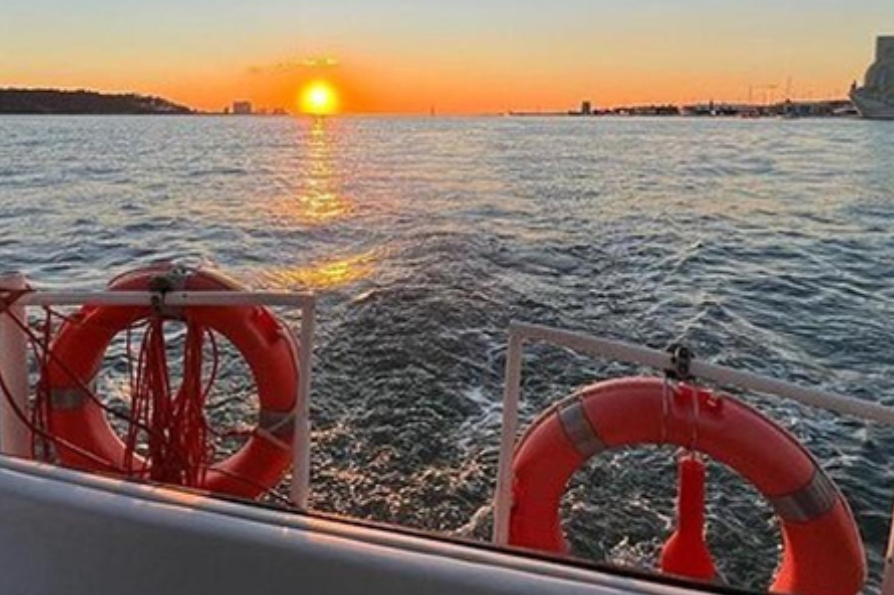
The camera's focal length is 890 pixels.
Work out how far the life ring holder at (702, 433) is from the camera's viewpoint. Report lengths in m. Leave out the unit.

1.94

